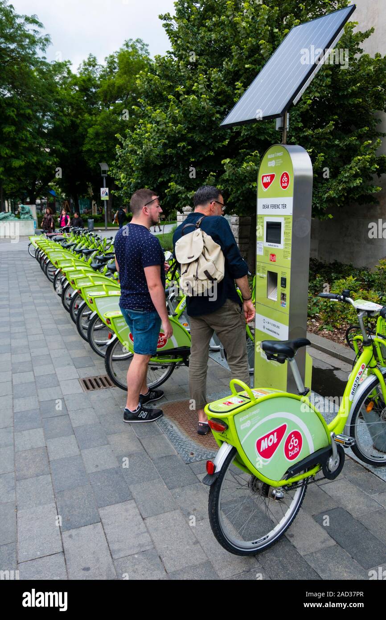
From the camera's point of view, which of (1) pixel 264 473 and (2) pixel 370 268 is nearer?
(1) pixel 264 473

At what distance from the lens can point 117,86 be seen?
3412cm

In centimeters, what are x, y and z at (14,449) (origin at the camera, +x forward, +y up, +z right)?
(362, -107, -136)

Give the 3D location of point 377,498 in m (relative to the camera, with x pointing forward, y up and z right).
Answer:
(2.95, -1.18, 1.15)

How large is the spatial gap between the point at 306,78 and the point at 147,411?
2.79 meters

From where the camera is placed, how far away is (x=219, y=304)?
11.3 feet

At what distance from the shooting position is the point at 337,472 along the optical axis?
9.31 ft

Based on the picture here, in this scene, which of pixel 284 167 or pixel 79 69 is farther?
pixel 79 69

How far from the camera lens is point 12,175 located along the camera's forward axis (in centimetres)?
2936

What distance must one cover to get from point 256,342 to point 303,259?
0.90 metres

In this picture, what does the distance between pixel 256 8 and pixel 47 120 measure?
26.7m

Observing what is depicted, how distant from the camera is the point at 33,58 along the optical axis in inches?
1097

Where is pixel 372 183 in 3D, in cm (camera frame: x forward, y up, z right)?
(816, 218, 309)

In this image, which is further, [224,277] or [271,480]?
[224,277]

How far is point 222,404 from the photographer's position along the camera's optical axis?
235cm

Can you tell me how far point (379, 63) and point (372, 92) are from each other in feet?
1.40

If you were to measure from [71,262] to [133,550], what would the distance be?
558 centimetres

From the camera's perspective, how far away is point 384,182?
8.00 m

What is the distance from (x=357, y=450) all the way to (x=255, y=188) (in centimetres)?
503

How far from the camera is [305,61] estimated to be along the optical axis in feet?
10.3

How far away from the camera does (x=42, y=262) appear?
1229 cm
